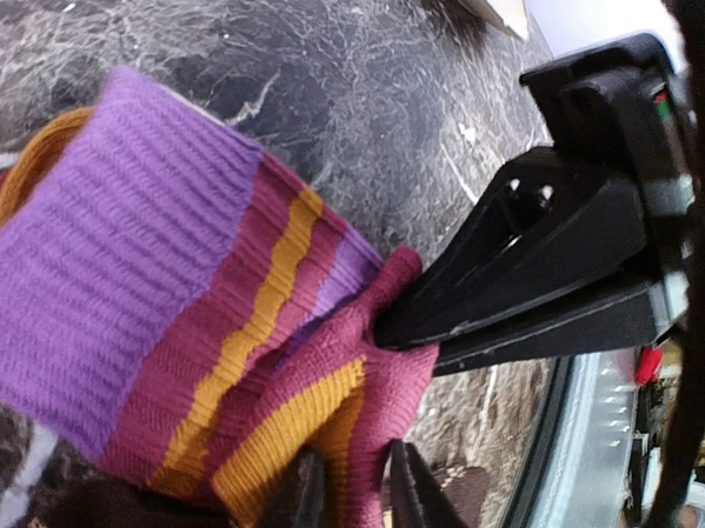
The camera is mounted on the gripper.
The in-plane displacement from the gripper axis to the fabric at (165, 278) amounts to 41 millimeters left and 46 millimeters up.
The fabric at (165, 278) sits 62 millimeters from the gripper's fingertips.
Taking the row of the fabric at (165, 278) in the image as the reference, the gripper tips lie below it.
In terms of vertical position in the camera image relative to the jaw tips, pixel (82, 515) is further down.
